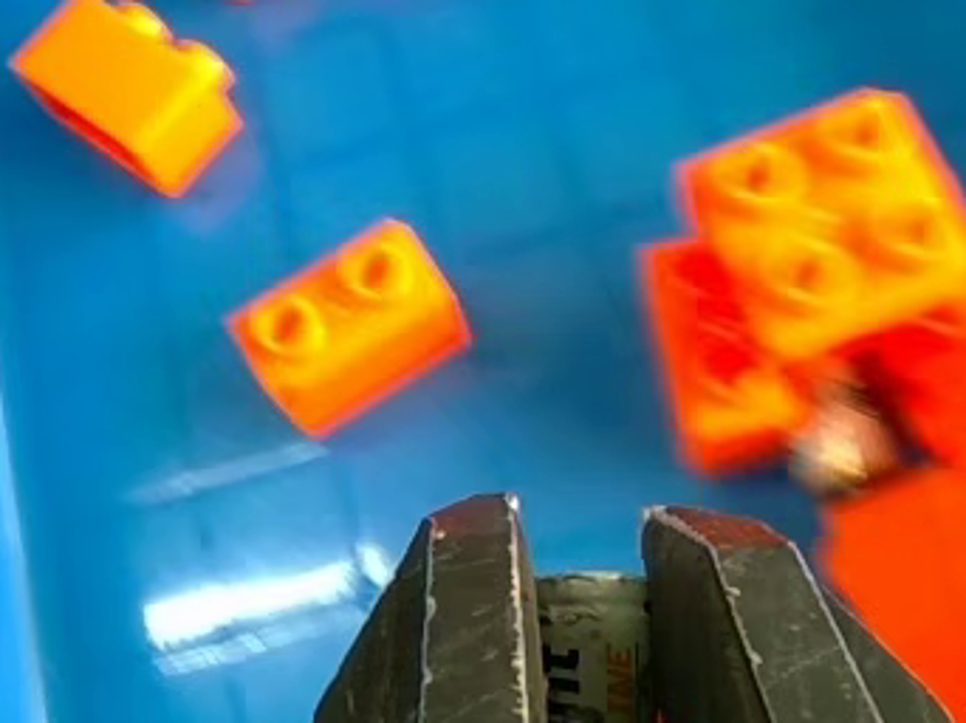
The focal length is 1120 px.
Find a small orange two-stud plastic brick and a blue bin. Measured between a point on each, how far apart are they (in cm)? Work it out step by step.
Small orange two-stud plastic brick: pixel (142, 91), depth ≈ 17.8 cm
Blue bin: pixel (18, 591), depth ≈ 16.8 cm
Difference across the image ≈ 8.1 cm
Depth difference = 17.8 - 16.8 = 1.0 cm
Total distance = sqrt(difference across the image^2 + depth difference^2) = sqrt(8.1^2 + 1.0^2) = 8.2 cm
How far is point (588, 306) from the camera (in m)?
0.176
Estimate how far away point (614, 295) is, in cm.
17.7
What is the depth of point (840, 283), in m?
0.139
